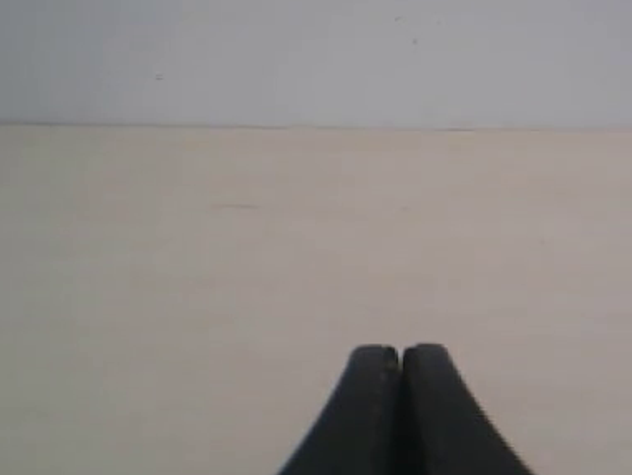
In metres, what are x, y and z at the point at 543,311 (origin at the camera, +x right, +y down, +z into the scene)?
(0.131, 0.043, 0.468)

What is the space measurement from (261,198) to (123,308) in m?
0.142

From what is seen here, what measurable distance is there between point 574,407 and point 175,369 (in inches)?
7.98

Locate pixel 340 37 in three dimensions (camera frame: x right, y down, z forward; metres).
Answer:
(0.019, -0.158, 0.639)

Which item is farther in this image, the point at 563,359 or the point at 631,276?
the point at 631,276

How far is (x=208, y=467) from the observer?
1.250 ft

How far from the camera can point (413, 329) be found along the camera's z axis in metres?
0.457

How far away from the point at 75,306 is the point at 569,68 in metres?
0.417

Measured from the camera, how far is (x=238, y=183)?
1.976ft

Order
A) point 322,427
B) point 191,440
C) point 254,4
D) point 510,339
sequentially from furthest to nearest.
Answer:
1. point 254,4
2. point 510,339
3. point 191,440
4. point 322,427

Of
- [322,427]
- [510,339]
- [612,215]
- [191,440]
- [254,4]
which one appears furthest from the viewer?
[254,4]

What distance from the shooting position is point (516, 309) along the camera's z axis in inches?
18.46

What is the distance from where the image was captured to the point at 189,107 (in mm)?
679

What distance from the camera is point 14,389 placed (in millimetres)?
428

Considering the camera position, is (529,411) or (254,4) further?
(254,4)

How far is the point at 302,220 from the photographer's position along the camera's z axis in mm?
558

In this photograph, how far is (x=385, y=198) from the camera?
0.580m

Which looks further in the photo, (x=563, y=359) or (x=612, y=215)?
(x=612, y=215)

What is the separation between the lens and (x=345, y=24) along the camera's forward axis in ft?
2.074

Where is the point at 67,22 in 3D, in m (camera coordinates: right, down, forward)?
(-0.190, -0.166, 0.642)

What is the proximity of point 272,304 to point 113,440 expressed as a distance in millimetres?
119

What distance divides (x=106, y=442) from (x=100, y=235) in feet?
0.604

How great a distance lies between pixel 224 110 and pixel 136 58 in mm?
79
